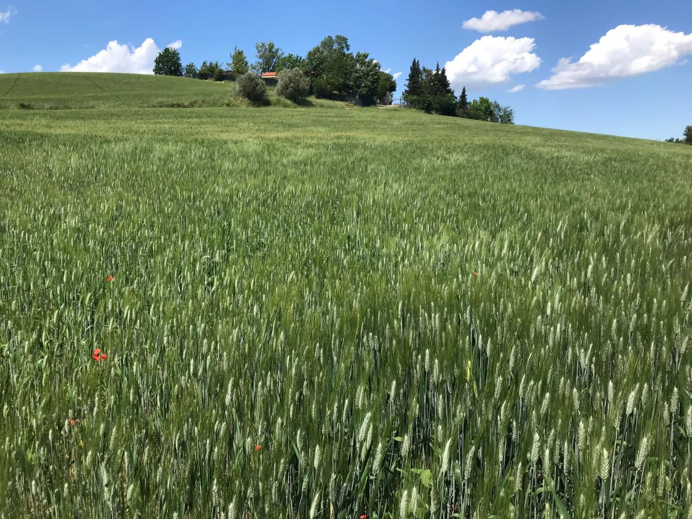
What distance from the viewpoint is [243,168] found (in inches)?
332

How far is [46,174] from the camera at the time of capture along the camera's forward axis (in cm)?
694

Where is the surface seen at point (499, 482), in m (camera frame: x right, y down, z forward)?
(0.42, 0.61, 1.16)

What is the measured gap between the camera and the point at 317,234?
4297 millimetres

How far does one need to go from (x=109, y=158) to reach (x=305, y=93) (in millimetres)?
63830

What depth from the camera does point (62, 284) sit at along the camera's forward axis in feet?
9.21

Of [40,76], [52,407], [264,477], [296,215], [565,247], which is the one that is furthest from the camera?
[40,76]

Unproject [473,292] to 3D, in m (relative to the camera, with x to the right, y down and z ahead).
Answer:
(0.77, 0.20, 2.56)

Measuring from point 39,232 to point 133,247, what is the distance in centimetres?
104

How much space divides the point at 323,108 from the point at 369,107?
18633 mm

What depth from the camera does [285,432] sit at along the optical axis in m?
1.32

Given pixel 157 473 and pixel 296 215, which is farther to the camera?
pixel 296 215

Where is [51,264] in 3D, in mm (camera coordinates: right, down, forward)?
(-2140, 40, 3078)

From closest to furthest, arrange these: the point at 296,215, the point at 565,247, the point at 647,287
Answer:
the point at 647,287, the point at 565,247, the point at 296,215

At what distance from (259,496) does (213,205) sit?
4.62 meters

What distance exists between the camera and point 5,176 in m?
6.71

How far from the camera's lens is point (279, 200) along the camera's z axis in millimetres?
5801

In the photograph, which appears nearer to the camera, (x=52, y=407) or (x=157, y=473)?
(x=157, y=473)

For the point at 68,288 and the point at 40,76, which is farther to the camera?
the point at 40,76

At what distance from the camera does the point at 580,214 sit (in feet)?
17.5

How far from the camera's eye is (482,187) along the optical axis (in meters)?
7.23

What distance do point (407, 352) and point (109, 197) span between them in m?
5.01

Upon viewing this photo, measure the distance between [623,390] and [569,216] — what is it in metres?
4.34
